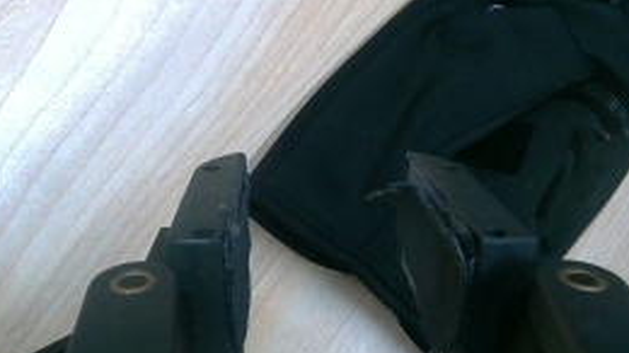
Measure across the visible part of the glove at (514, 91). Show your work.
Actual span: about 9.5 cm
Edge pixels: (416, 0), (616, 186)
Span in pixels = sqrt((616 - 416)^2 + (186 - 0)^2) = 273 px
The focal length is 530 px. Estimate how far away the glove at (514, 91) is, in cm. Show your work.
Distance from the camera = focal length * actual span / span in pixels = 530 * 9.5 / 273 = 18.4 cm
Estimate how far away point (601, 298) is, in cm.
7.1
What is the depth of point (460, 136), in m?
0.17
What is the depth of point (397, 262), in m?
0.16
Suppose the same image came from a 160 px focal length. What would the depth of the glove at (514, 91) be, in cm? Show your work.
Distance from the camera = focal length * actual span / span in pixels = 160 * 9.5 / 273 = 5.6 cm
